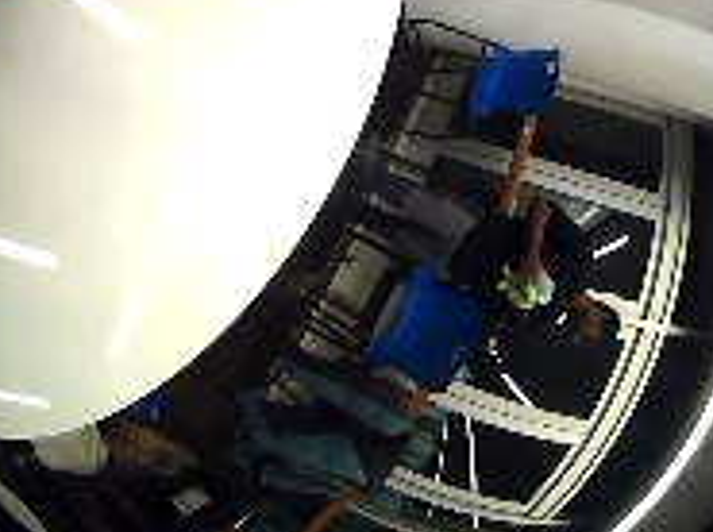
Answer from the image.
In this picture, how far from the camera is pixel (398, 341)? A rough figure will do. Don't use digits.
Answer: One hundred forty centimetres.
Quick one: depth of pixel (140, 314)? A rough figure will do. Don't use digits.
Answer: Twenty-seven centimetres.
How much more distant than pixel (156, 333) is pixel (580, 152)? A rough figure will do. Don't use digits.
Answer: One hundred ninety-six centimetres.
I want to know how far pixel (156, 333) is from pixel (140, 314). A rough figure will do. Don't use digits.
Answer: Four centimetres.
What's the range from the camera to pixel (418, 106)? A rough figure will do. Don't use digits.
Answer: Two hundred fifty-six centimetres.
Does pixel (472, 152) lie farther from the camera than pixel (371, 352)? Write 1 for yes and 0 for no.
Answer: 1
